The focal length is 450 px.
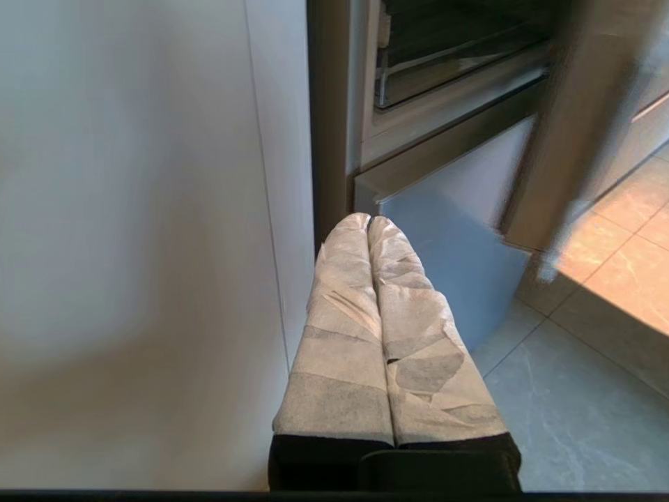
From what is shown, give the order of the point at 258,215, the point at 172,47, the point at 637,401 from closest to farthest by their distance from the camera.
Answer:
1. the point at 172,47
2. the point at 258,215
3. the point at 637,401

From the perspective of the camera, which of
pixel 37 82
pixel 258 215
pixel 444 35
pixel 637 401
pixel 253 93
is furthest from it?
pixel 637 401

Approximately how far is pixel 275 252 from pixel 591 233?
146.7cm

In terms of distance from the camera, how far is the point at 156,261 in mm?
457

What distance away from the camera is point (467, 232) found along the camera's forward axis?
76.7 cm

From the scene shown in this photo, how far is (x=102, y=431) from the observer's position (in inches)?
21.18

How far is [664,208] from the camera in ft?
5.76

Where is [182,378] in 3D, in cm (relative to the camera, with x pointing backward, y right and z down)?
(-59.1, -19.9, 16.6)

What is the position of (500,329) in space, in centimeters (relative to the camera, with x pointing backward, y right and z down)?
(-136.0, 49.2, 23.2)

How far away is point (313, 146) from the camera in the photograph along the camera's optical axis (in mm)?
557

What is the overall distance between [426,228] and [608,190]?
152.0 cm

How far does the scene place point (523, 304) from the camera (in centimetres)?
142.9

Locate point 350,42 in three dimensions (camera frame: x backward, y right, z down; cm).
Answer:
(-45.5, 1.5, -20.9)

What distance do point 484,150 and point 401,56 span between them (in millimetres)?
175

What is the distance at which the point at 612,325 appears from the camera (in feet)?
4.53

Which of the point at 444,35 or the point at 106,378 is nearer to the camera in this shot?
the point at 106,378

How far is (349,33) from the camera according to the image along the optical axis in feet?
1.47

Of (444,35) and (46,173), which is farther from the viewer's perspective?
(444,35)

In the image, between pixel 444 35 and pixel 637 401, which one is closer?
pixel 444 35

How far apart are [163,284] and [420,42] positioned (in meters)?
0.47

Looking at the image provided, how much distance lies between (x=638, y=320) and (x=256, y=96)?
1435mm

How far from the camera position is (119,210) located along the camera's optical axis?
397mm

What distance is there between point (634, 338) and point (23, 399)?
1.51 meters
